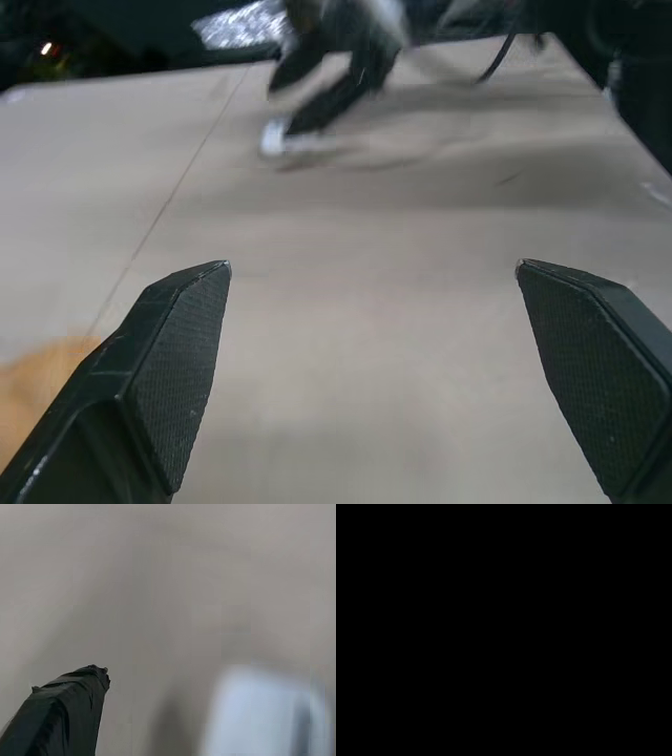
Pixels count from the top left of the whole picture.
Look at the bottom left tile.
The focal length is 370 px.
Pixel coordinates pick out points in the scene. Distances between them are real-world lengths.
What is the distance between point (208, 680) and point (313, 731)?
4.4 cm

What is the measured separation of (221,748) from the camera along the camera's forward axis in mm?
129

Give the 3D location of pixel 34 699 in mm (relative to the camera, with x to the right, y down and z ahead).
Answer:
(-26, 14, 72)

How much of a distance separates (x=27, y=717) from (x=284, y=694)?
10.4 cm

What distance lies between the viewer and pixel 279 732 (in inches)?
5.17

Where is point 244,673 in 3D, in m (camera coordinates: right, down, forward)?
(0.031, 0.018, 0.147)

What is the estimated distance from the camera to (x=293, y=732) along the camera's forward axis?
13.1cm

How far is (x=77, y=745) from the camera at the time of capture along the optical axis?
0.254ft

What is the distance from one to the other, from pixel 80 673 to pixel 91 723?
0.013 m

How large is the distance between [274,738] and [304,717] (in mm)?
15

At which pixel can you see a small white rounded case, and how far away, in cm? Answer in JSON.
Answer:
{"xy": [265, 742], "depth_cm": 12.9}

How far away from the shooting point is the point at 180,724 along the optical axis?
0.440 feet

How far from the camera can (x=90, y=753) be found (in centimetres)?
8.7

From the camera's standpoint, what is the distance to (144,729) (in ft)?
0.433

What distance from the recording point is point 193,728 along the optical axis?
133 mm
